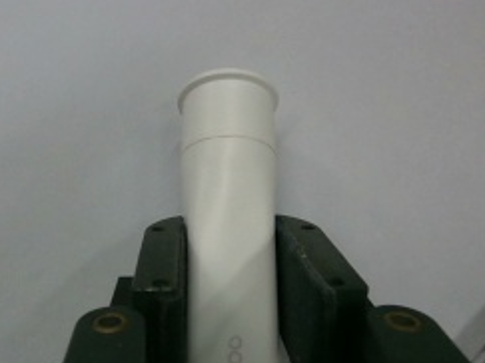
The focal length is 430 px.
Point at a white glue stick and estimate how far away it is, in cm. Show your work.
Location: (230, 214)
Edges: (190, 266), (274, 266)
Size in pixels = 274 - 190 = 84 px
True size ≈ 1.6 cm
Distance = focal length × true size / size in pixels = 430 × 1.6 / 84 = 8.2 cm
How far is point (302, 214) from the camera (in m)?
0.120
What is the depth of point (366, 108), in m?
0.132
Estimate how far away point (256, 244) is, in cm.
8.2
